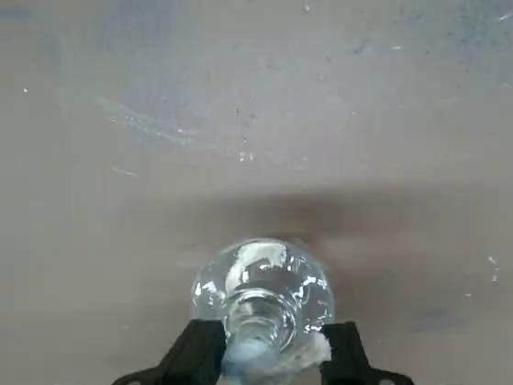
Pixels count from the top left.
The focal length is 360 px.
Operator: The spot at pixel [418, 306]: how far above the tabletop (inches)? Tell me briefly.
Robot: Its height is 0.0in.
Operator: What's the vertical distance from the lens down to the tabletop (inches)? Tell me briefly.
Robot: The camera is at 8.8in.
